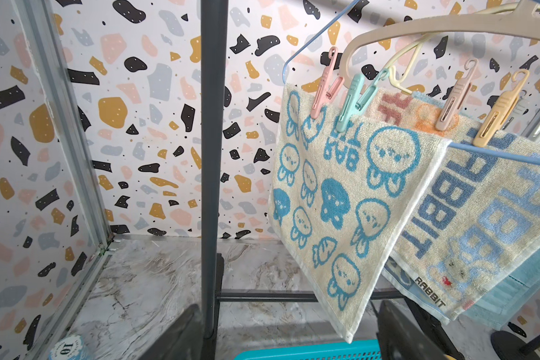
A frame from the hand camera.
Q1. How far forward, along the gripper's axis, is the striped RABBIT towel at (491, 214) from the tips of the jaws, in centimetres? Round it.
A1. About 16 cm.

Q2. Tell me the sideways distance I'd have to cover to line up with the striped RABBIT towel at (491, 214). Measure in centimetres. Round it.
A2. Right by 24 cm.

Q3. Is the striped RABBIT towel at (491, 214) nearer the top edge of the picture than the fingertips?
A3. Yes.

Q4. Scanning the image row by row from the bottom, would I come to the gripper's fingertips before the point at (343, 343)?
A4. No.

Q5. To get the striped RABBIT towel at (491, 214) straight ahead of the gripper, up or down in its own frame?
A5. Down.

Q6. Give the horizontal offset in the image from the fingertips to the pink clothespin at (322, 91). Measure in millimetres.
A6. Right by 44 mm.

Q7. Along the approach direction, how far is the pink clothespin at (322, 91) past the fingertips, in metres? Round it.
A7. About 0.25 m.

